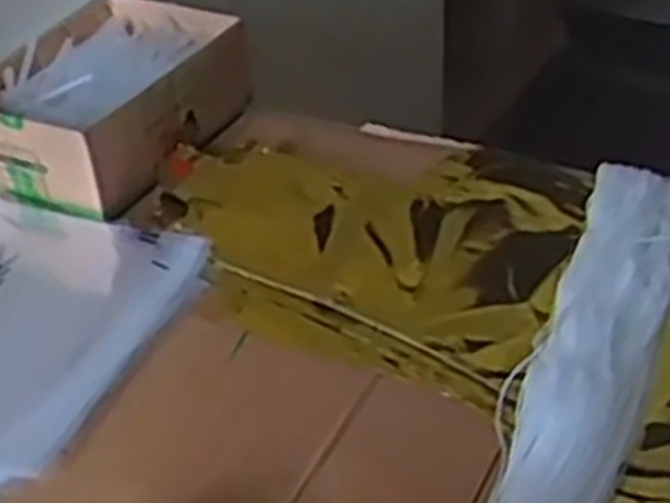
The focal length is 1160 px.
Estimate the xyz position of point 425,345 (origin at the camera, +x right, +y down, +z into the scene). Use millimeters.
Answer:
(50, 52, 659)

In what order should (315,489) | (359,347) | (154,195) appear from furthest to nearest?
(154,195), (359,347), (315,489)

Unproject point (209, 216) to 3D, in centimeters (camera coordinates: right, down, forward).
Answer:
(-8.3, -2.3, 76.7)

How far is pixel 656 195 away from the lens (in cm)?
76.8

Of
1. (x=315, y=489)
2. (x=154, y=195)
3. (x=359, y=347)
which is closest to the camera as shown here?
(x=315, y=489)

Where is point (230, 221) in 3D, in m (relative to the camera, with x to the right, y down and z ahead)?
(-0.069, -0.020, 0.762)

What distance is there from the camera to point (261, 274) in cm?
71.8

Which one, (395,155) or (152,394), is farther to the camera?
(395,155)

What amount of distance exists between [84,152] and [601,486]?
37.3 cm

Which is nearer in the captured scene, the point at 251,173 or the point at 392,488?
the point at 392,488

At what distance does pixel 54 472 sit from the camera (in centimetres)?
58.3

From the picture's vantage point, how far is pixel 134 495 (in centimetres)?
58.4

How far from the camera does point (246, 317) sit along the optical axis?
0.686m

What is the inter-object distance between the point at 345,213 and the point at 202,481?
22.8cm

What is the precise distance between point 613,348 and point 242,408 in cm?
19.9

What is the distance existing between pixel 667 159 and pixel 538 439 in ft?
7.952

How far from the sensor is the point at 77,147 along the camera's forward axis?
2.394 ft

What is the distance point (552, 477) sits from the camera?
56.4 centimetres

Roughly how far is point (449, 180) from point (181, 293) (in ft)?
0.698

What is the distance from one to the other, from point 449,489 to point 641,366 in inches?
5.16

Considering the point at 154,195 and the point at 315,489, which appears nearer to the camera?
the point at 315,489

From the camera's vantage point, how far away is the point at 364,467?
59.2cm

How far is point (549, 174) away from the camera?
0.818 meters
